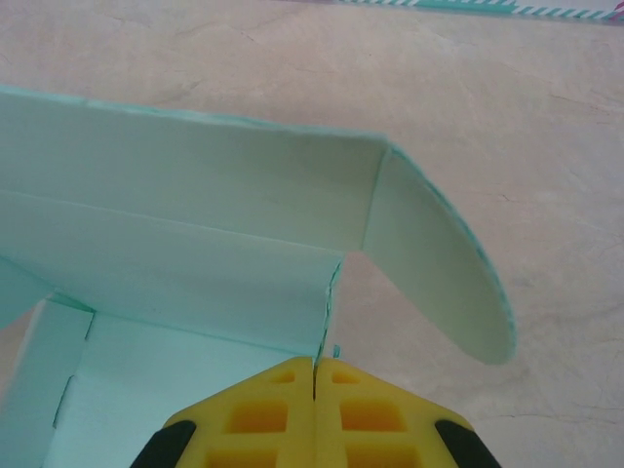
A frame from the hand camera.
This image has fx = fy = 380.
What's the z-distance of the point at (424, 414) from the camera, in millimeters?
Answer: 64 millimeters
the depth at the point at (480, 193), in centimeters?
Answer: 26.3 centimeters
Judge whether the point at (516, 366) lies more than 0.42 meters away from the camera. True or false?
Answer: False
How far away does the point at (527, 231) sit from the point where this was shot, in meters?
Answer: 0.249 meters
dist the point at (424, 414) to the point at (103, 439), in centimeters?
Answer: 20.5 centimeters
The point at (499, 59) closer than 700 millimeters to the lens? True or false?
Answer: True
